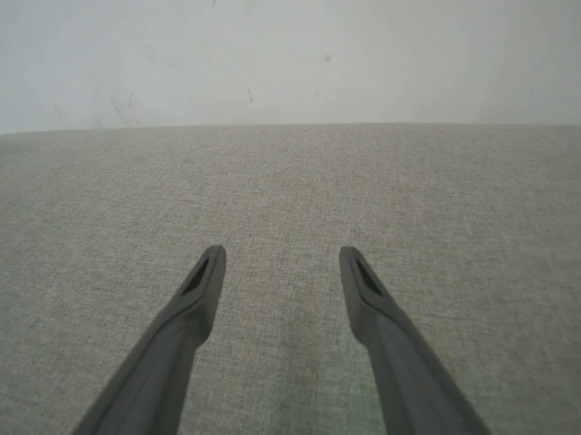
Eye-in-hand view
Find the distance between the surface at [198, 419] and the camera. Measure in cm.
Depth: 10.9 cm.
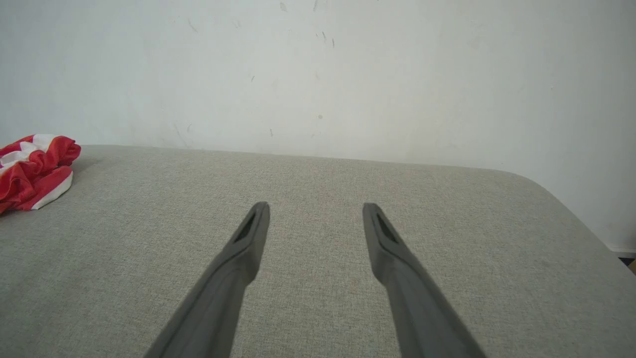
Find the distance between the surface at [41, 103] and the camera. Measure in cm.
Depth: 68.6 cm.
